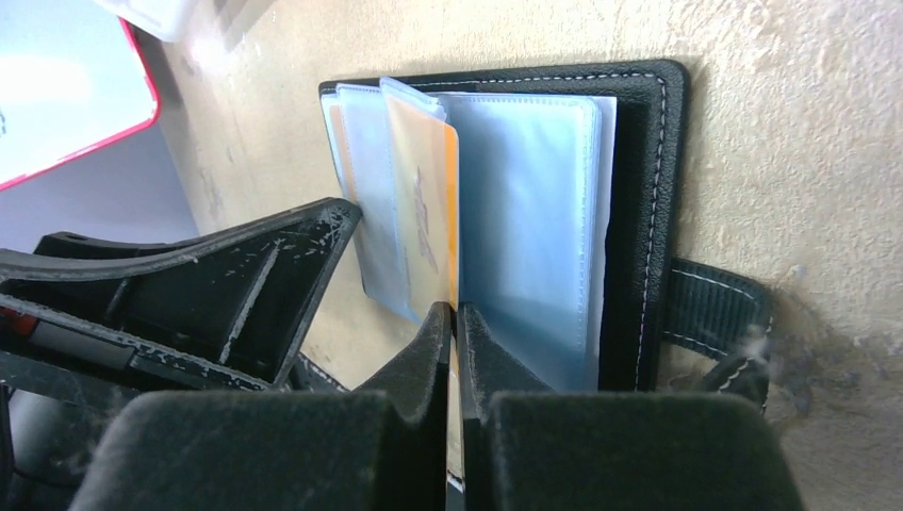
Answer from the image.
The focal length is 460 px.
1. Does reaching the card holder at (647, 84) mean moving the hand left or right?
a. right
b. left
a
